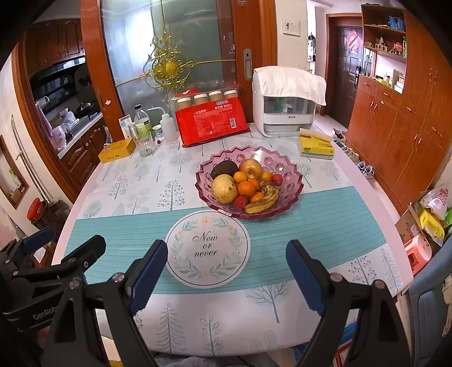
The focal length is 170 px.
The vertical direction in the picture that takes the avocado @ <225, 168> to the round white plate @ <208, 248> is down.
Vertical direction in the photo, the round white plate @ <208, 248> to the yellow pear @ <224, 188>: up.
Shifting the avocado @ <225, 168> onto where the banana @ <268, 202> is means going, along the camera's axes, 0.100 m right, 0.086 m down and 0.066 m back.
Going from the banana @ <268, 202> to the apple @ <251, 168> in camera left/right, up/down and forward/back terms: 0.030 m left, 0.089 m up and 0.074 m forward.
